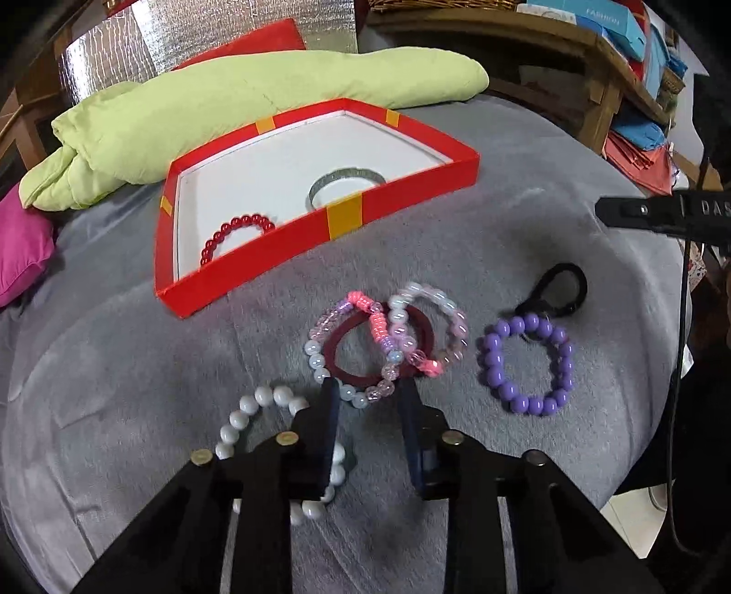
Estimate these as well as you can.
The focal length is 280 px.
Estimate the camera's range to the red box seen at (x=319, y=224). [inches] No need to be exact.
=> 7 in
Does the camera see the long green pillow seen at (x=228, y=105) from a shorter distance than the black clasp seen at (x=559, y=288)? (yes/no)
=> No
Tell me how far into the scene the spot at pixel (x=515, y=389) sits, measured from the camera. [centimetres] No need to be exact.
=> 12 cm
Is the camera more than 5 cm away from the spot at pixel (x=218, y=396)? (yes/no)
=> Yes
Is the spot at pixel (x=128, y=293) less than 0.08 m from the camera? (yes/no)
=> No
